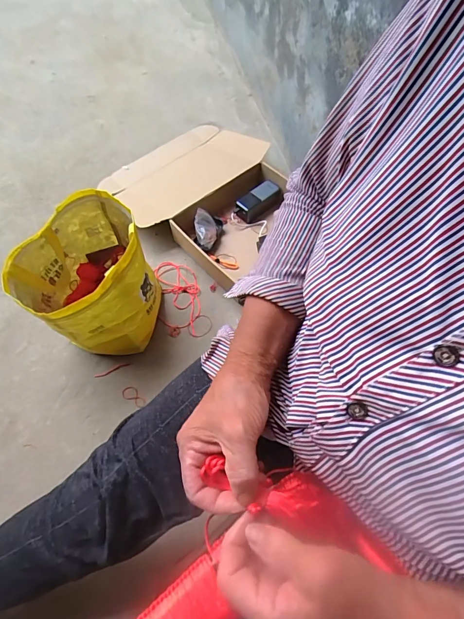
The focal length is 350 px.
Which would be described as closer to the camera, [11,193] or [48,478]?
[48,478]

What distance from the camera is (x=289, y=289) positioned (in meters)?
0.342

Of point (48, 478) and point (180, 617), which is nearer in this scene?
point (180, 617)

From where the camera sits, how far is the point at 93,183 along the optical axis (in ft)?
3.426

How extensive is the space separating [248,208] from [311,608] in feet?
2.738

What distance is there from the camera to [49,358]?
81.1 centimetres

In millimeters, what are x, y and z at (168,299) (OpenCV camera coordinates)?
(-156, -24, 861)

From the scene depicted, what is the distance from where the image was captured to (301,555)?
23.8 centimetres

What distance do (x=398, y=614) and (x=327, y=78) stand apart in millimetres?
855

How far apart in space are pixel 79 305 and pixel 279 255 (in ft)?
1.264

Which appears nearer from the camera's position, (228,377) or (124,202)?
(228,377)

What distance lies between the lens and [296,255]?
13.83 inches

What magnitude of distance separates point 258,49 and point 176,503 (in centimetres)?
120.1

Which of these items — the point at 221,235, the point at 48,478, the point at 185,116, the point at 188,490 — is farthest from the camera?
the point at 185,116

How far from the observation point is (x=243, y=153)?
103.7cm

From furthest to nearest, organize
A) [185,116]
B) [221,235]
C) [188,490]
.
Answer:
[185,116]
[221,235]
[188,490]

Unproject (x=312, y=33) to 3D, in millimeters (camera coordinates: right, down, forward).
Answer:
(168, -574, 735)

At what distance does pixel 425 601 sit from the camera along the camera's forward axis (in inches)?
9.48

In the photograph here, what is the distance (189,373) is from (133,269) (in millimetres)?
297

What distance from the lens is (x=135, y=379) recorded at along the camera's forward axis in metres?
0.772

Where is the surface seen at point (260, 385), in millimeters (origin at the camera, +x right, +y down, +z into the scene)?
(26, 68, 316)

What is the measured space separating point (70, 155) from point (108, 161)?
4.55 inches

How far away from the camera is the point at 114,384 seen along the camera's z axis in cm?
76.7
